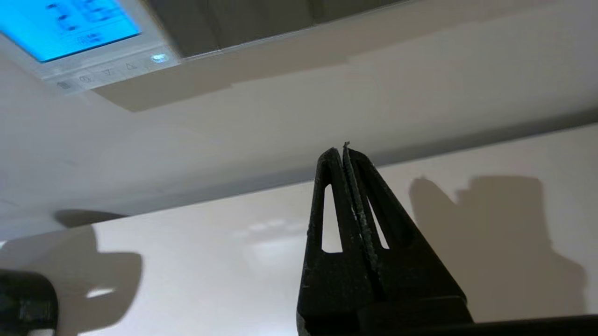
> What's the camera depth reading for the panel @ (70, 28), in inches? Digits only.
6.4
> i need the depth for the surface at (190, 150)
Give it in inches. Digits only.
11.8
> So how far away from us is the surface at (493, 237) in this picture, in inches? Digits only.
10.4
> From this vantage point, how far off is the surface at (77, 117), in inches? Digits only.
9.6
